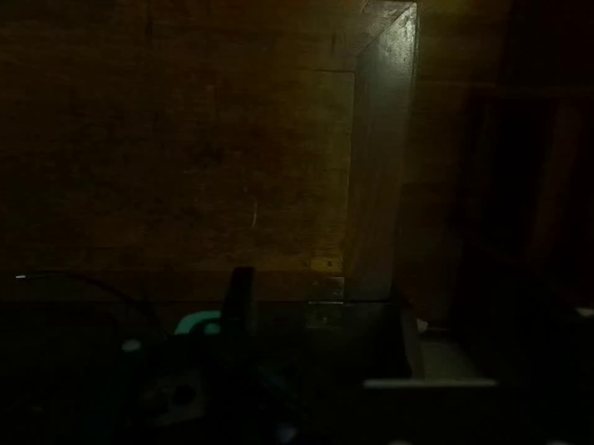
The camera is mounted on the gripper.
Input: what depth is the point at (115,277) at
Output: Around 51.0 centimetres
Input: Estimate how far from the lens the point at (278,325) is.
Output: Around 54.0 centimetres
Input: Compare the point at (256,224) with the point at (482,67): which one is closer to the camera?
Output: The point at (256,224)
Input: Now find how far the point at (115,277) is from the point at (256,224).
Output: Around 17.0 centimetres
Input: How far does the camera sit from the point at (254,199)?
Output: Around 50.0 centimetres
Input: Along the viewing direction, how far away is the point at (412,20)?
Output: Around 46.2 centimetres
Input: What's the range from the camera to the point at (133,52)?
Output: Around 45.0 centimetres
